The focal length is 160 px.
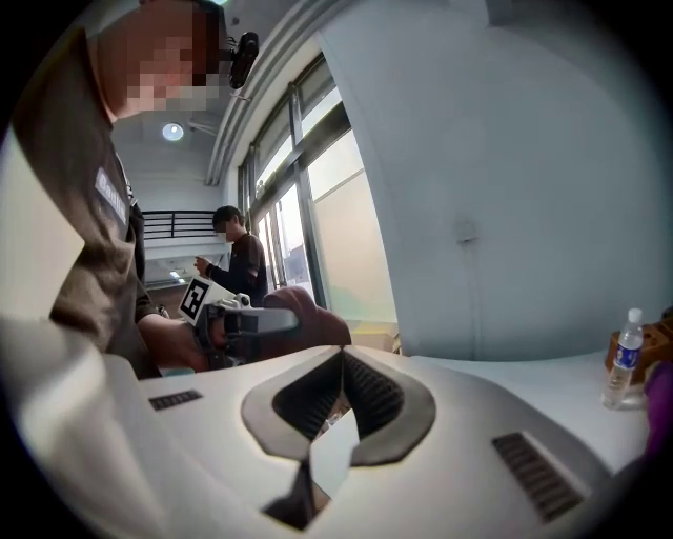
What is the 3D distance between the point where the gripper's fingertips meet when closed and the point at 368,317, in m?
1.22

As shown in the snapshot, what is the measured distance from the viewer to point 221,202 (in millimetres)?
3786

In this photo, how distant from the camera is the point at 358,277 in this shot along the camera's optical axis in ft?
4.20

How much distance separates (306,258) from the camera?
1.64 metres

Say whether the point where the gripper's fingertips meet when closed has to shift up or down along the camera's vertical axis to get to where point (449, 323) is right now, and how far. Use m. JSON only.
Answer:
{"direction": "down", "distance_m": 0.185}

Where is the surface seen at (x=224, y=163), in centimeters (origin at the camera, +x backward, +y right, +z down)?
(-314.6, -292.5, -267.9)

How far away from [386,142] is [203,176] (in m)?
5.30

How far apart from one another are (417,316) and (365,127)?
1.04 meters

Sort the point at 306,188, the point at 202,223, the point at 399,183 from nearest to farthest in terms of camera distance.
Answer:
the point at 399,183 < the point at 306,188 < the point at 202,223

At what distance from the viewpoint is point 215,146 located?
2.59 meters

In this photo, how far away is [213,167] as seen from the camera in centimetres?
316.3

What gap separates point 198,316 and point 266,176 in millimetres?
2970

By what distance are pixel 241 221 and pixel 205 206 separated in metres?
4.19

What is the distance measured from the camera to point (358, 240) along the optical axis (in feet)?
4.06

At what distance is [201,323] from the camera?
0.538 feet

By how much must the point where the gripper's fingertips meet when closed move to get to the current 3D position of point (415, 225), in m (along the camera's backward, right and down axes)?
(-0.534, 0.346, -0.235)

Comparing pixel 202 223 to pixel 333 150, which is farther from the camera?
pixel 202 223

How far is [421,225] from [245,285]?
972mm

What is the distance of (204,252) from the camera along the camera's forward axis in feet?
11.31

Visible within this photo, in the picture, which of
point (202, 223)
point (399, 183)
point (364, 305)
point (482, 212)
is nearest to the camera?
point (482, 212)

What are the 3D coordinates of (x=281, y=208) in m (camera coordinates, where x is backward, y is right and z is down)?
(-1.997, -0.762, -0.788)

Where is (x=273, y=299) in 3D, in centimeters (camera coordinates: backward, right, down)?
(-18.9, -8.0, 4.0)

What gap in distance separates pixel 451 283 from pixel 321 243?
1202 millimetres

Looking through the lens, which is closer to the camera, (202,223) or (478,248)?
(478,248)

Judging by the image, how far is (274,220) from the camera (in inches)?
82.92

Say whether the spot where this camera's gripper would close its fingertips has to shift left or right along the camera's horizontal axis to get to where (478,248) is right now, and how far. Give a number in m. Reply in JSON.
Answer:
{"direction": "right", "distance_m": 0.538}

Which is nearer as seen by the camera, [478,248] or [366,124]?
[478,248]
